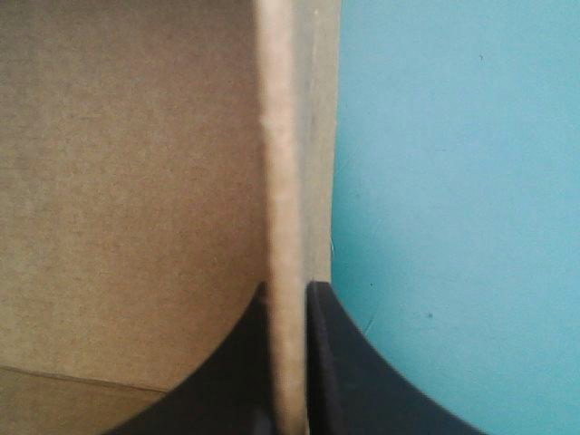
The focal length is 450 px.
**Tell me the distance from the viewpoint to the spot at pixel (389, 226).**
About 11.6 in

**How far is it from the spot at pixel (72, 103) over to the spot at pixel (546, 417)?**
About 12.4 in

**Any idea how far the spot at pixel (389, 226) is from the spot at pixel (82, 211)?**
About 7.4 in

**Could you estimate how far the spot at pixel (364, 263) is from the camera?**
About 11.6 in

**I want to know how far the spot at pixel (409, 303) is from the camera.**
About 11.5 in

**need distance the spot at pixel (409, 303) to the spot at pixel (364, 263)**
About 1.5 in

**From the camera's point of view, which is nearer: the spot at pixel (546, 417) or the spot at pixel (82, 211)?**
The spot at pixel (82, 211)

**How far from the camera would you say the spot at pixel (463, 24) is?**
About 11.6 in

